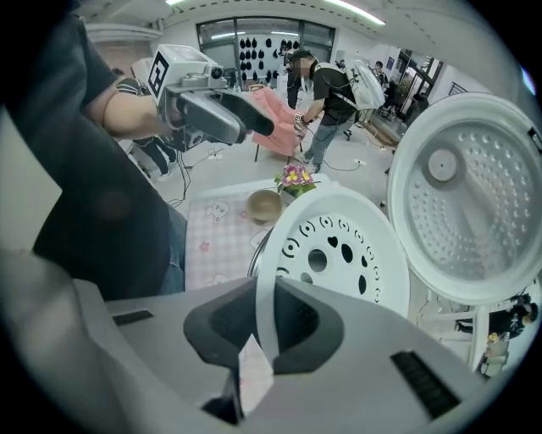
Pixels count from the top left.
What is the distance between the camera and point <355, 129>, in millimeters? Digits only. 2397
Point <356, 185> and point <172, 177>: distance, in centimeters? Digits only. 277.2
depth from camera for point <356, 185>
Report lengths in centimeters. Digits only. 156.3
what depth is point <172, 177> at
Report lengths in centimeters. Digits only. 172.2
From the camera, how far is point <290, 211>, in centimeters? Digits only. 11.8
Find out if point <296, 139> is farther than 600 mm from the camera yes
